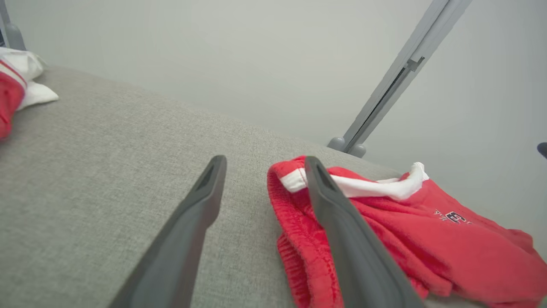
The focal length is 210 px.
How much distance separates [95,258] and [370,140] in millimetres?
636

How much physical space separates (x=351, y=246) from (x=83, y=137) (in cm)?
22.6

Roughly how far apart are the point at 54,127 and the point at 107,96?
73 mm

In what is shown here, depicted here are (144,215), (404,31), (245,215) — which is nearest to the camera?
(144,215)

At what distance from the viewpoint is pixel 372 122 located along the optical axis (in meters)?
0.58

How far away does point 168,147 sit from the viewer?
204mm

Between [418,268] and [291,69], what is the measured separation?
1.507ft

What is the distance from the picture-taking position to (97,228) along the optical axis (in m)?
0.13

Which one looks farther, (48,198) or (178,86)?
(178,86)

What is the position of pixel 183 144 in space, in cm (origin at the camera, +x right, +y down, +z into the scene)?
(-9.2, -0.3, 21.4)

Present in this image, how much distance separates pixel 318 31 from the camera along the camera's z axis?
456 millimetres

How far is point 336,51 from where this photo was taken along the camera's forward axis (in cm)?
47.6

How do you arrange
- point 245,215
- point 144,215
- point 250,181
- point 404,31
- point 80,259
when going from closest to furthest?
point 80,259
point 144,215
point 245,215
point 250,181
point 404,31

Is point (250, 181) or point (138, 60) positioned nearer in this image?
point (250, 181)

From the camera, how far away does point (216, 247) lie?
144mm

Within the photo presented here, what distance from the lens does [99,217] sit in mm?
134

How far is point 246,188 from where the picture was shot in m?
0.20

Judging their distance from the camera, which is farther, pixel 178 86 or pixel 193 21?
pixel 178 86

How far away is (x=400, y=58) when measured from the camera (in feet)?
1.55

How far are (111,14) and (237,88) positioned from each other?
0.34 metres

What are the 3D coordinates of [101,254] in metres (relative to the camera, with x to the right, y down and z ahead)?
(-0.101, 0.063, 0.119)

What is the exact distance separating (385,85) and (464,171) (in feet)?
1.31

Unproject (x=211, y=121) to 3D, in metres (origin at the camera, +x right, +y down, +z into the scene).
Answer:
(-0.078, -0.033, 0.266)
